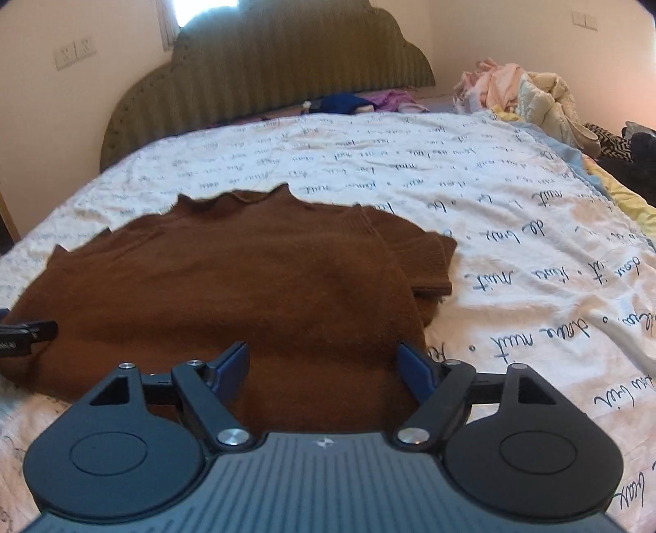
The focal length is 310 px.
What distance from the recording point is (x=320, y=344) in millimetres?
185

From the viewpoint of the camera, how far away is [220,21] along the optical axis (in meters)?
0.891

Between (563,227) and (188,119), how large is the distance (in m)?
1.259

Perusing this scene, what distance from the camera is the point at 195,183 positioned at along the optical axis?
47.3 centimetres

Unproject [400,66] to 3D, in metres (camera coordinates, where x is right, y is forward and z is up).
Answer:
(0.497, 1.604, 1.338)

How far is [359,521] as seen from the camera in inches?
1.39

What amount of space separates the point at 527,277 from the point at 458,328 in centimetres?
8.6

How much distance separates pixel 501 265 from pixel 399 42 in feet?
6.520

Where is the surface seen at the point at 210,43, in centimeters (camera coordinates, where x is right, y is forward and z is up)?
(-45.9, 92.5, 93.9)

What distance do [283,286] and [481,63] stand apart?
1182mm

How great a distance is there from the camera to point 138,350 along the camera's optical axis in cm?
18.8

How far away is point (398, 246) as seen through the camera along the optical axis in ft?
0.817

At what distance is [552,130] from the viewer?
1.857ft

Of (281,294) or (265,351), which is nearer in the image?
(265,351)

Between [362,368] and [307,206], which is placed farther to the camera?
[307,206]

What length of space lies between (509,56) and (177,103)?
1965mm

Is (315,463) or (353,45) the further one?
(353,45)

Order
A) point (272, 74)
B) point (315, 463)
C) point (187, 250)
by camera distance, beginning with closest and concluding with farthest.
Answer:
point (315, 463)
point (187, 250)
point (272, 74)

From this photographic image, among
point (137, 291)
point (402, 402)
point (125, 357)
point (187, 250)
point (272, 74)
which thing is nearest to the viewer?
point (402, 402)

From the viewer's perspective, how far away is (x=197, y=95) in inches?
39.77

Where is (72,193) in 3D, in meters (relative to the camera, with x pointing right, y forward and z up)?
(-0.979, 0.868, 0.315)

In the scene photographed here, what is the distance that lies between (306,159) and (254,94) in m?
0.934

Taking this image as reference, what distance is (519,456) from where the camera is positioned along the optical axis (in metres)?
0.043
